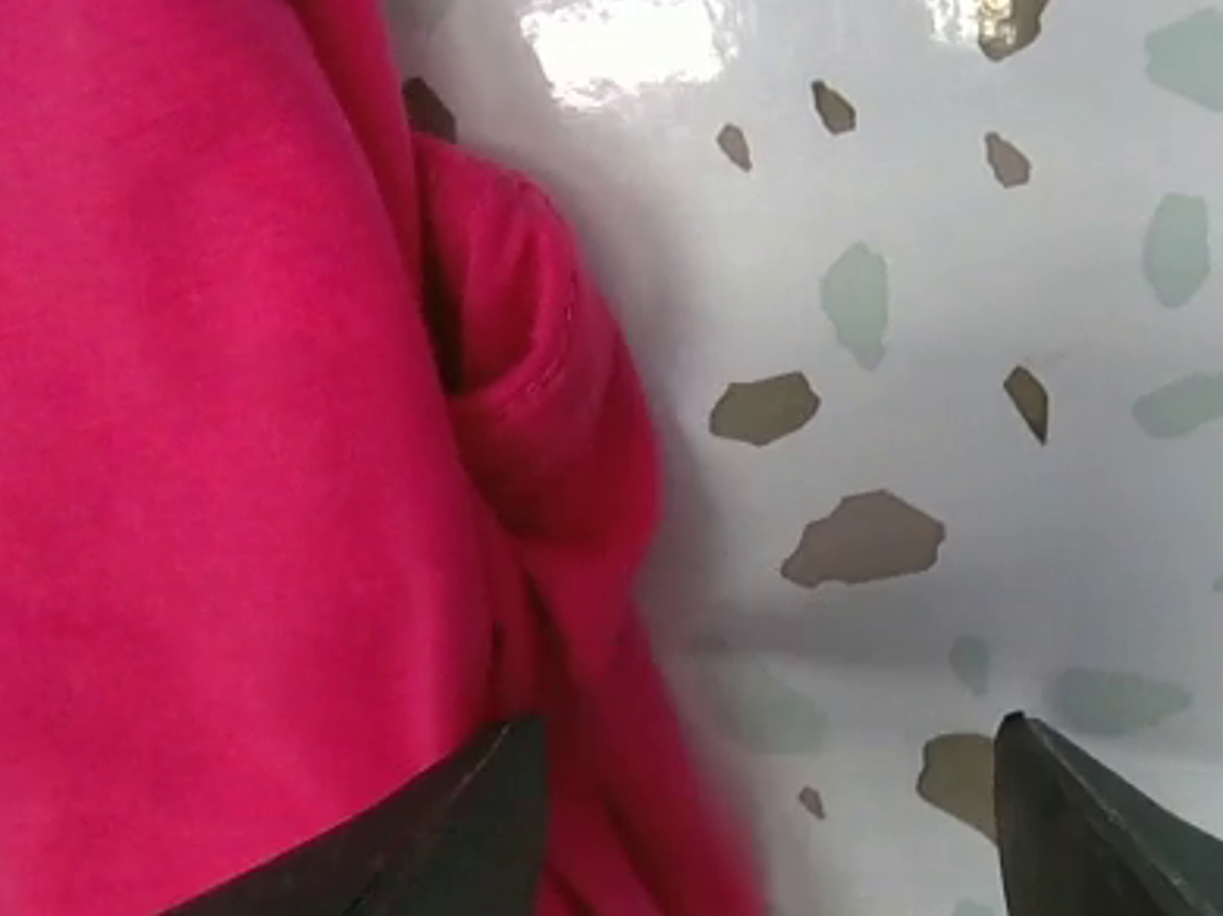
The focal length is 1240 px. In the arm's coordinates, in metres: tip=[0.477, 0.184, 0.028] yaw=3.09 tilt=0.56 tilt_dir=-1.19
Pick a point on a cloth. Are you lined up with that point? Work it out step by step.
Cloth: at (98, 418)
Where the gripper would land: (798, 682)
Offset right in the image ≈ -0.085 m
Offset up in the image ≈ 0.035 m
Image right, in the arm's axes = (cos(yaw), sin(yaw)) = (cos(3.09), sin(3.09)) = (-0.999, 0.052)
Image up, in the arm's axes = (-sin(yaw), cos(yaw)) = (-0.052, -0.999)
Move = offset right × image right + offset up × image up = -0.085 × (-0.999, 0.052) + 0.035 × (-0.052, -0.999) = (0.083, -0.039) m
Target = tip + move = (0.477, 0.184) + (0.083, -0.039) = (0.560, 0.145) m
Length of the move = √(0.083² + (-0.039)²) = 0.092 m
Lined up (within 0.02 m)? 0.092 ≥ 0.02, so no
